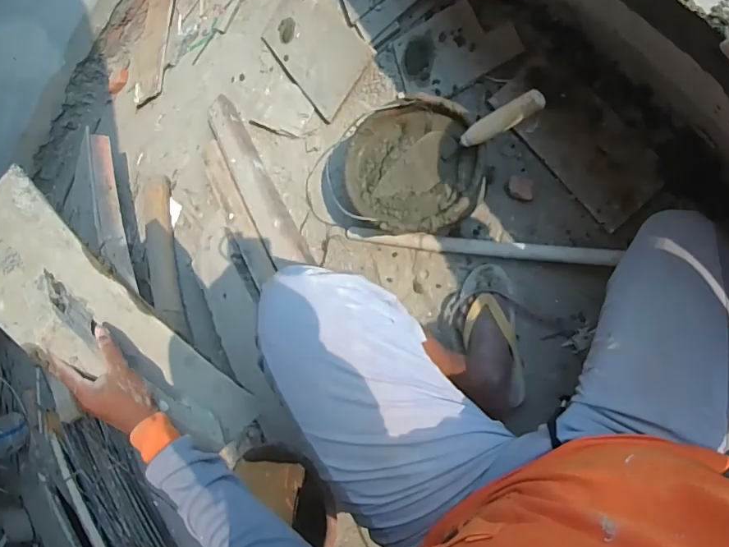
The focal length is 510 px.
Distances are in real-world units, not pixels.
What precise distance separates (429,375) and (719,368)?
30.8 centimetres

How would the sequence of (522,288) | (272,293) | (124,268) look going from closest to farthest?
(272,293), (522,288), (124,268)

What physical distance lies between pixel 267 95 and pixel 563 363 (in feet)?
3.095

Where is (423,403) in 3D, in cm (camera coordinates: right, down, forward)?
(5.3, 12.7, 48.4)

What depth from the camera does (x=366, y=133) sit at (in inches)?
33.92

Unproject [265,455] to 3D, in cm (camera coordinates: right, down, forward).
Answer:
(-18.7, 31.6, 84.1)

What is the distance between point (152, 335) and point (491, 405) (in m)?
0.489

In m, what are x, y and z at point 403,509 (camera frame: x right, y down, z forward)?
(0.027, 0.239, 0.474)

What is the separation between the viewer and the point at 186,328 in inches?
51.21

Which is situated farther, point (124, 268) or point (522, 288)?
point (124, 268)

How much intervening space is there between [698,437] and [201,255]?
1098mm

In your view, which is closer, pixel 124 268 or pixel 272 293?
pixel 272 293

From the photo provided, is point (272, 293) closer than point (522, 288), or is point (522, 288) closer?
point (272, 293)

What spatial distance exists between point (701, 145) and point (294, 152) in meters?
0.857

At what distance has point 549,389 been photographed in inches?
31.65

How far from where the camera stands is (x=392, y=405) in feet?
1.541

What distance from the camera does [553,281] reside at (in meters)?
0.791

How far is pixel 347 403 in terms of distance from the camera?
0.461 metres

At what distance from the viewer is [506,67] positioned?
0.848 meters

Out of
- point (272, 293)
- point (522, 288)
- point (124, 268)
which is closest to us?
point (272, 293)

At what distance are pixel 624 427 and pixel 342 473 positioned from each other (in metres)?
0.293

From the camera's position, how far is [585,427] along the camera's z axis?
481mm

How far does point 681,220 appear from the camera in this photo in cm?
50.8
